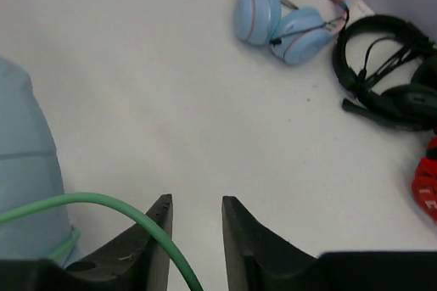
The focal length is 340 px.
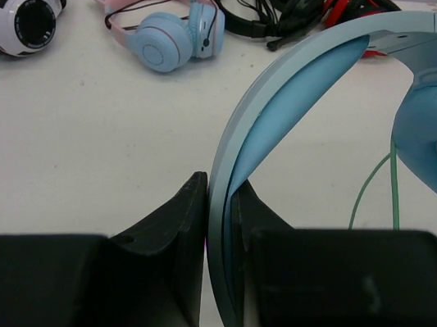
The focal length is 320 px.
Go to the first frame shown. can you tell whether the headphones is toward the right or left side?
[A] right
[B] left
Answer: A
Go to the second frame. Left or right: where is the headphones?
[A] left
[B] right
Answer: A
